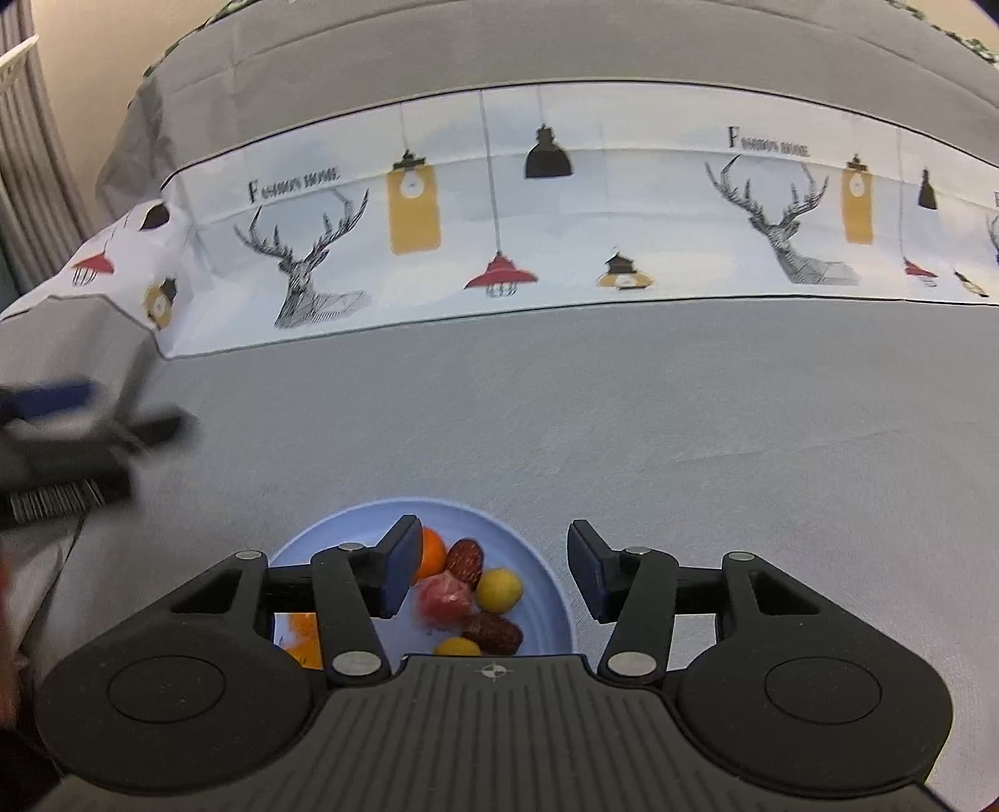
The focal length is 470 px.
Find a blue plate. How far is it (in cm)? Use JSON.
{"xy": [542, 613], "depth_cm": 23.9}
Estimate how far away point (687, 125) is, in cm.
45.0
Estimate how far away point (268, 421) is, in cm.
39.7
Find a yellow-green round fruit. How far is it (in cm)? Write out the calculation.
Position in the image: (501, 588)
Endpoints: (478, 582), (520, 598)
Apparent size = √((520 - 478)² + (598 - 582)²) = 45 px
True size ≈ 2.4 cm
Distance from the camera = focal length · true size / apparent size = 470 · 2.4 / 45 = 25.1 cm
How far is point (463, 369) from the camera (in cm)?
41.1
